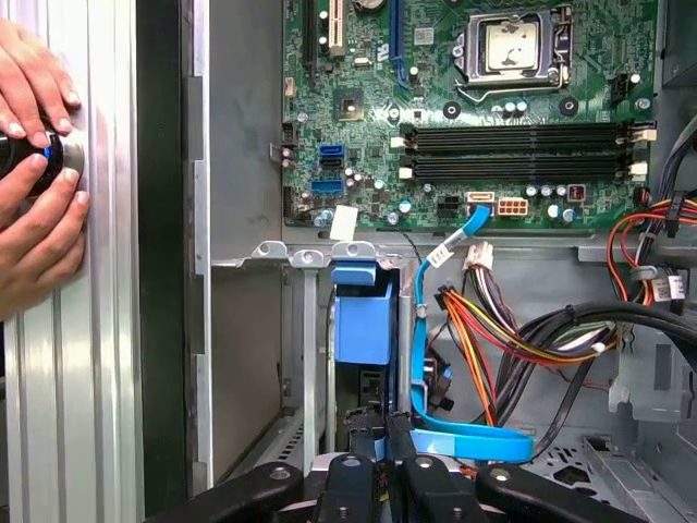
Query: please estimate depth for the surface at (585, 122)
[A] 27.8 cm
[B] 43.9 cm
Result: [A]
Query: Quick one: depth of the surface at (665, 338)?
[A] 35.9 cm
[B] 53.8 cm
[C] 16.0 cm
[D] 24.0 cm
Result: [D]
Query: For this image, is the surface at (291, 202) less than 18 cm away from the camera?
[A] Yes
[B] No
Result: [B]
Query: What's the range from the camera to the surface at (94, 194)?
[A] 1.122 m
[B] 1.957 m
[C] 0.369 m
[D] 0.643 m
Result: [C]
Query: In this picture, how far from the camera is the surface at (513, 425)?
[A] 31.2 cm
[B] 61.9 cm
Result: [A]
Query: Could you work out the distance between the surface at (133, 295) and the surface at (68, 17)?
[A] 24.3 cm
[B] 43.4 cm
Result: [A]
